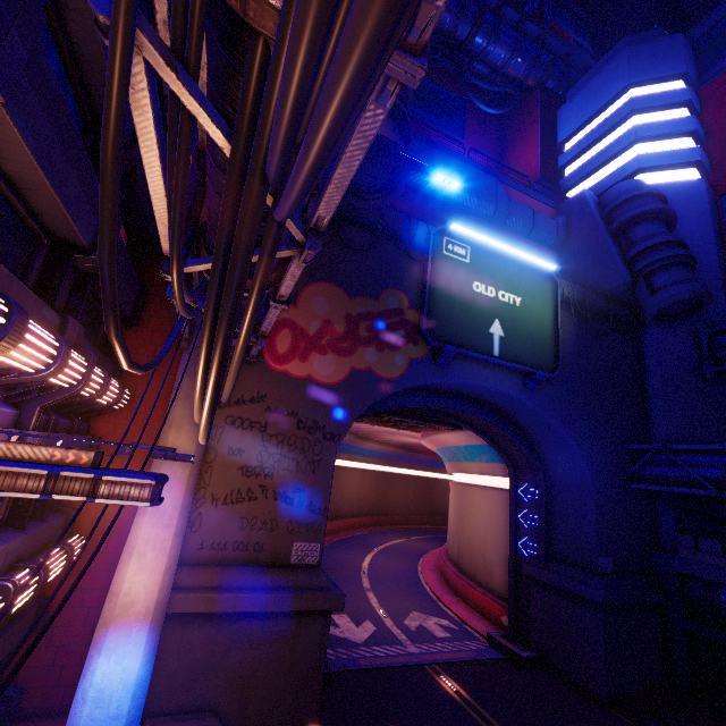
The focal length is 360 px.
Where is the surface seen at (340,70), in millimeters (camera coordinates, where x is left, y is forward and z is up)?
(68, 1117, 899)

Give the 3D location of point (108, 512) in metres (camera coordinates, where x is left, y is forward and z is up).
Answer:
(8.25, 11.77, -4.83)

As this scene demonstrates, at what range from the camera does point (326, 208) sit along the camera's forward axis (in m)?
4.34

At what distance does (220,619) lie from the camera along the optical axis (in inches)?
404

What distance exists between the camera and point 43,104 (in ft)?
18.1

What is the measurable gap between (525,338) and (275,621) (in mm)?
14831

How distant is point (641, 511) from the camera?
18500mm

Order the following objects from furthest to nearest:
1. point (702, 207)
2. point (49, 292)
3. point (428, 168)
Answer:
point (702, 207) > point (428, 168) > point (49, 292)

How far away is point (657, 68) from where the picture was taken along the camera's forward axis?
25656 millimetres

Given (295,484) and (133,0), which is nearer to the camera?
(133,0)

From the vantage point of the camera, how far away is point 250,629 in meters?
10.5

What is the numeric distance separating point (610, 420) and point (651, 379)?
4140 mm

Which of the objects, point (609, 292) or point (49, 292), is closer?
point (49, 292)

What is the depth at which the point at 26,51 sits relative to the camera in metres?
4.73

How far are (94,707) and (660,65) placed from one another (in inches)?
1657

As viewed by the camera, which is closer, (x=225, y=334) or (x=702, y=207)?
(x=225, y=334)

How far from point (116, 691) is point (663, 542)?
75.7 ft

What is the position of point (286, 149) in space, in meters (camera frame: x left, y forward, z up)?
(0.43, 2.05, 1.21)

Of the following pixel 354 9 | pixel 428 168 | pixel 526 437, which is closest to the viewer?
pixel 354 9

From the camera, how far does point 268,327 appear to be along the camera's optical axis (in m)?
8.67

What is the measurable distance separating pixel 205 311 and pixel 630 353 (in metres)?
23.9

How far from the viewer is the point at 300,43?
129 centimetres

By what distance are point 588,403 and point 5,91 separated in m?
22.0
